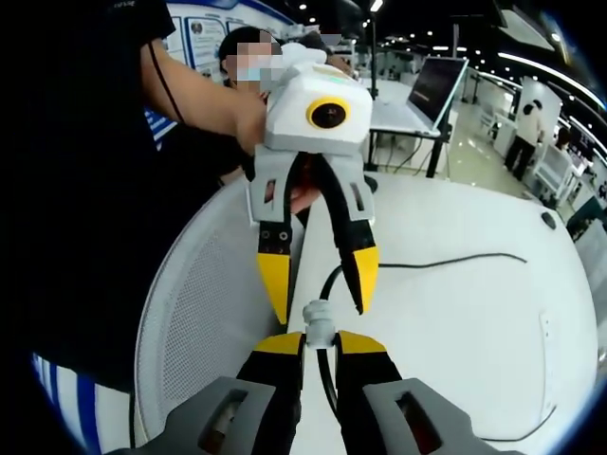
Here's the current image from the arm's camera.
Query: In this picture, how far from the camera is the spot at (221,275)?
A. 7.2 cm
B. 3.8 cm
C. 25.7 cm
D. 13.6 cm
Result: C
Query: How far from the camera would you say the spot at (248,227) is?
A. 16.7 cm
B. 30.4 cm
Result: B
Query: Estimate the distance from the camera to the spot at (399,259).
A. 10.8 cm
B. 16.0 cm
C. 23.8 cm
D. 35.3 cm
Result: D
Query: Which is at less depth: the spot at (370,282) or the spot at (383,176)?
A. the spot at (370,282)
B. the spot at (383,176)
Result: A
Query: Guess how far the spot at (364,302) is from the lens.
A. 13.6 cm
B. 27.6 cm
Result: A
